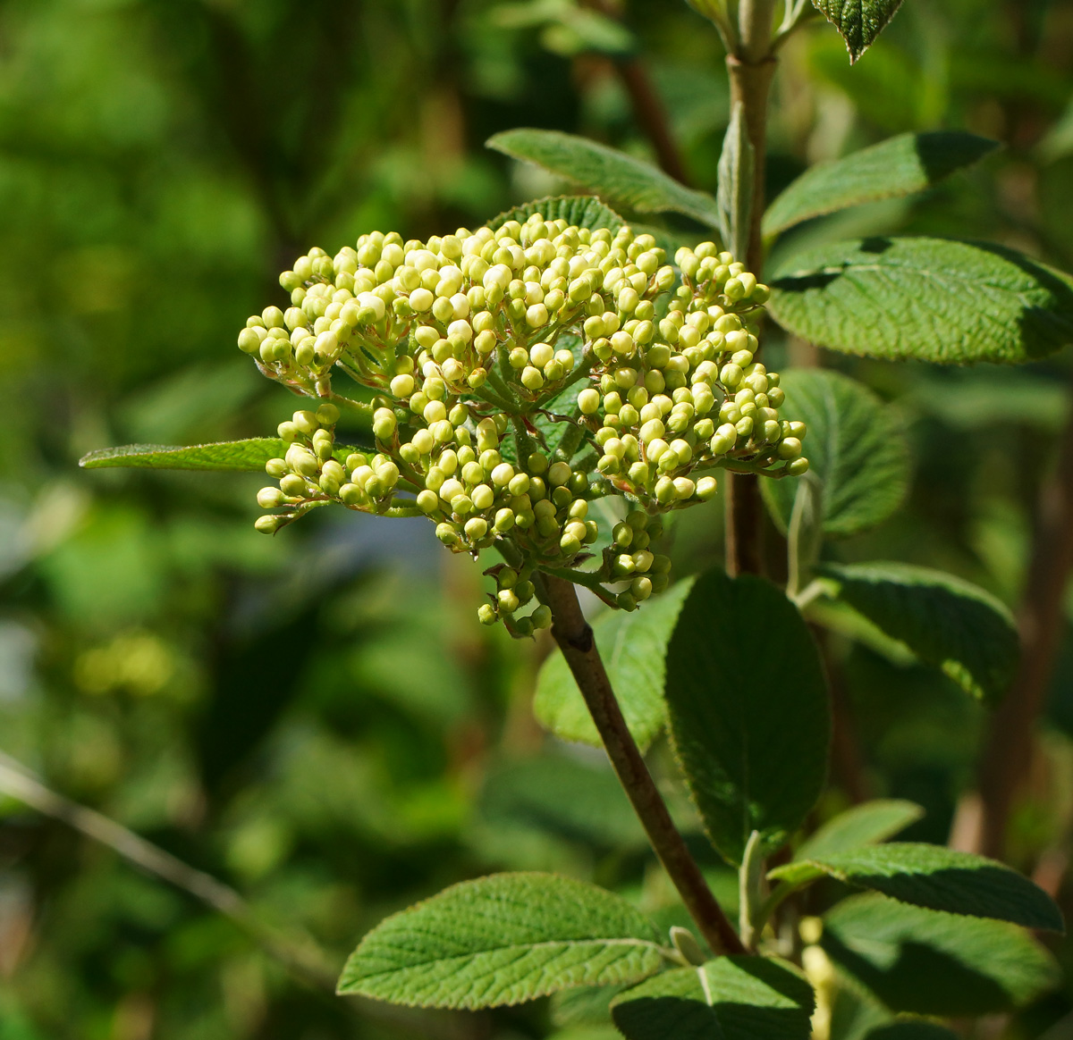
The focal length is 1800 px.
- Which is further off, the hairy stem at (755, 112) or the bud cluster branchlet?
- the hairy stem
- Please report the distance between the lens and the brown stem at (633, 767).
- 204 mm
- Between the hairy stem at (755, 112) and the bud cluster branchlet at (526, 396), what's the distance?
- 57 mm
- What's the depth of pixel (396, 312) in this frame?
- 200 mm
